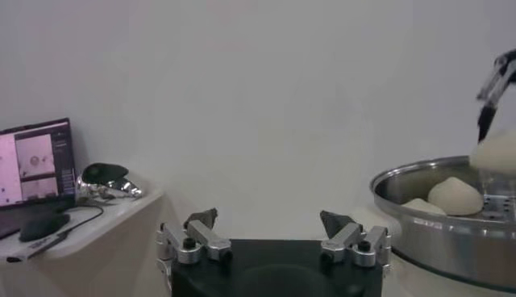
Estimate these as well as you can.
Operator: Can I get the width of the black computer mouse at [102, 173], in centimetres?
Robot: 5.9 centimetres
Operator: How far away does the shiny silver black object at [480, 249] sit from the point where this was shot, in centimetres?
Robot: 27.5 centimetres
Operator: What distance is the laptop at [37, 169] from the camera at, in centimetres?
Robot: 79.0 centimetres
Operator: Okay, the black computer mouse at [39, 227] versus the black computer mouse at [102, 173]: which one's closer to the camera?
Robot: The black computer mouse at [39, 227]
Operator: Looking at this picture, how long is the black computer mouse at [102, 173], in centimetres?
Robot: 11.9 centimetres
